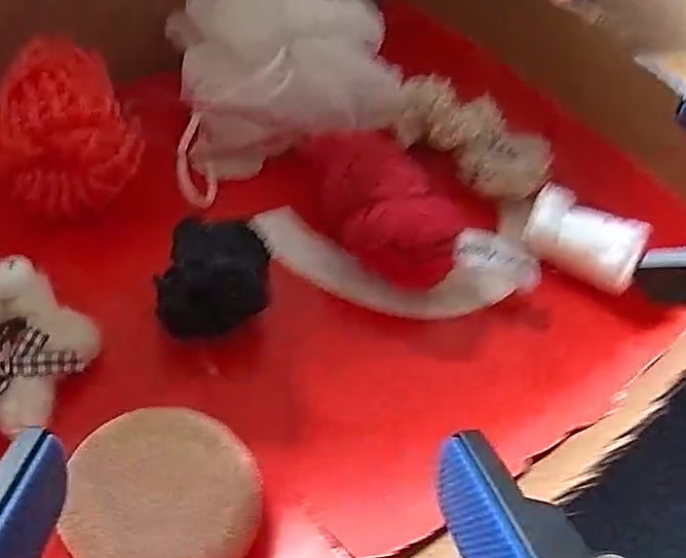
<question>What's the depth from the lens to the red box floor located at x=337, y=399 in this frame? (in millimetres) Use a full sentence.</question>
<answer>Along the camera's viewing axis, the red box floor located at x=337, y=399 is 196 mm out.</answer>
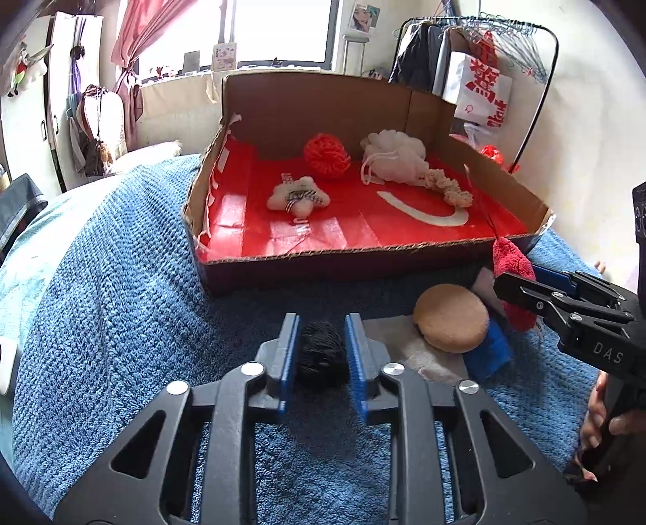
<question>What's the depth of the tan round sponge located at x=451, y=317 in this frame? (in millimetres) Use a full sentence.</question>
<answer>Along the camera's viewing axis, the tan round sponge located at x=451, y=317 is 141 mm out.</answer>
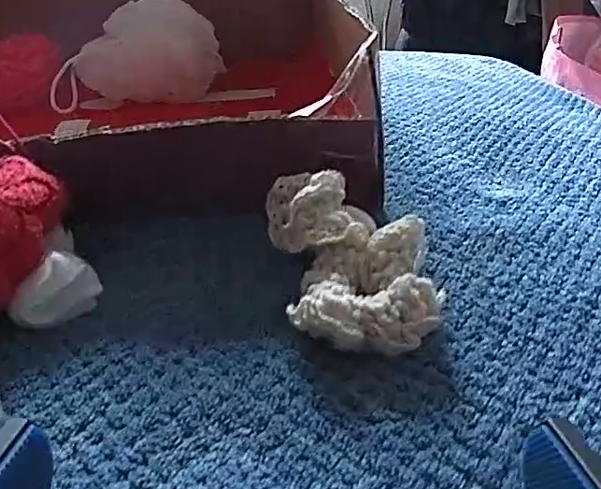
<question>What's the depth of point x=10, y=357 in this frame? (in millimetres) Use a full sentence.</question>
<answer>Along the camera's viewing axis, point x=10, y=357 is 155 mm out.</answer>
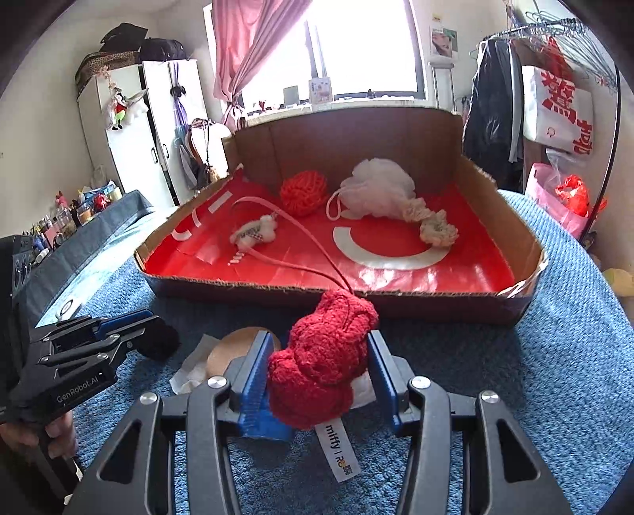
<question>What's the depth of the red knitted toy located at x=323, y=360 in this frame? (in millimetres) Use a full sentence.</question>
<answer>Along the camera's viewing axis, the red knitted toy located at x=323, y=360 is 101 mm out.</answer>
